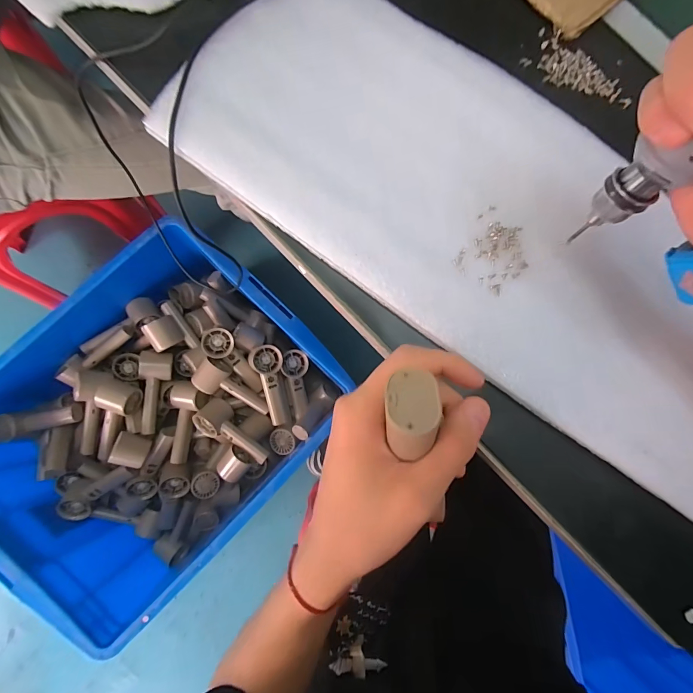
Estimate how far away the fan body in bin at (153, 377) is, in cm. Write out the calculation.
Opposite edges: (152, 350), (152, 434)
Actual span ≈ 16.3 cm
Span in pixels = 434 − 350 = 84 px
Focal length ≈ 360 px
Depth = focal length × actual span ÷ span in pixels = 360 × 16.3 ÷ 84 = 69.9 cm
